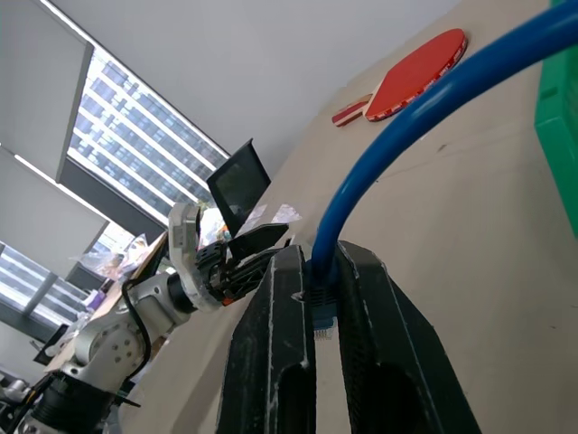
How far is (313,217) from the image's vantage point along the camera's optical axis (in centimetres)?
43.4

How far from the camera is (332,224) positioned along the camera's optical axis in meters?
0.077

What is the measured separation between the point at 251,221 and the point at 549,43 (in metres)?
0.597

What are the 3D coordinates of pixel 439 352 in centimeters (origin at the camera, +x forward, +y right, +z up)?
(6.1, 2.7, -2.3)

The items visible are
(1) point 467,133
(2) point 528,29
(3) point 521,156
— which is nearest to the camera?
(2) point 528,29

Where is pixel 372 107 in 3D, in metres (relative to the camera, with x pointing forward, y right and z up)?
(0.510, 0.127, 0.157)

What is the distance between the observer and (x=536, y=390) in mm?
146

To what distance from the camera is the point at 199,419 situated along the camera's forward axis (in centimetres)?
32.9

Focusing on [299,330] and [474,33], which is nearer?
[299,330]

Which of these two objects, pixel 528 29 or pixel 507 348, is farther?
pixel 507 348

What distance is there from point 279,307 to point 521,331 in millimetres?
154

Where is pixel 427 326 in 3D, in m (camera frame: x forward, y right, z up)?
(0.065, 0.026, -0.020)

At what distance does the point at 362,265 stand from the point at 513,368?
131 millimetres

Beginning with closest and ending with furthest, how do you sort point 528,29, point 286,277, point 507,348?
1. point 528,29
2. point 286,277
3. point 507,348

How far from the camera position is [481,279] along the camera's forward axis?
0.659 ft

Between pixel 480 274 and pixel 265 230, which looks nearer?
pixel 480 274

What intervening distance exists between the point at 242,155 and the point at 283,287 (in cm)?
99.7

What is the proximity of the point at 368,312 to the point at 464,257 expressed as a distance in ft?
0.605

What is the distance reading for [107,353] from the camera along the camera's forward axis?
1.089 ft

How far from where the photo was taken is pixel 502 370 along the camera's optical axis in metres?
0.160

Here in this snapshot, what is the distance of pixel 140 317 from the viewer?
1.178 ft

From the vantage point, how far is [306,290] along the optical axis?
7.1 centimetres

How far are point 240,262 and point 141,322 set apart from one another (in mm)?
117
